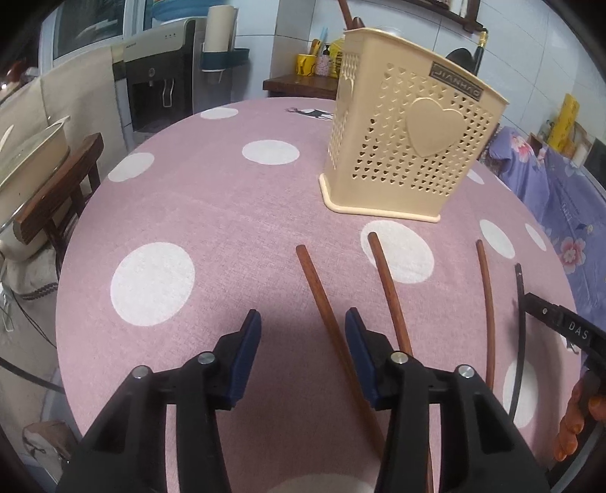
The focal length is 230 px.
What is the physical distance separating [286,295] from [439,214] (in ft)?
0.68

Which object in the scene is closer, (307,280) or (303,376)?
(303,376)

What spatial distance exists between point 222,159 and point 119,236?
0.474 ft

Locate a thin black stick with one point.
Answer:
(520, 326)

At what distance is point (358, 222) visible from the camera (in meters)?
0.20

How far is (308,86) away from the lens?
62.1 centimetres

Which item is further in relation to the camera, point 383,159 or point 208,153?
point 208,153

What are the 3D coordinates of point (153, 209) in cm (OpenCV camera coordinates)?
(-13.8, -4.1, 18.0)

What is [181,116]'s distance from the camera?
0.59 meters

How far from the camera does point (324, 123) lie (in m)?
0.36

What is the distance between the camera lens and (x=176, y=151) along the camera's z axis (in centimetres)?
24.8

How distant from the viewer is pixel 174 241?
0.16 meters

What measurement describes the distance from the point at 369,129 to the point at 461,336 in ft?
0.56

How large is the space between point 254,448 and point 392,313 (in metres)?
0.12

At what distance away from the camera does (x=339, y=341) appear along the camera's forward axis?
13.2cm

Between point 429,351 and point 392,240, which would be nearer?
point 429,351

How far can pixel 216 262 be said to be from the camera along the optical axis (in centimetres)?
15.6

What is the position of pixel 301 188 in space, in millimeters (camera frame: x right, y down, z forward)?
(-2, -64, 222)

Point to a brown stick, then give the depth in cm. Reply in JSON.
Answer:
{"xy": [322, 303], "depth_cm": 14.7}

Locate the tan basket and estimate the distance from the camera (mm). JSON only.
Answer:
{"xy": [409, 152], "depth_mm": 158}
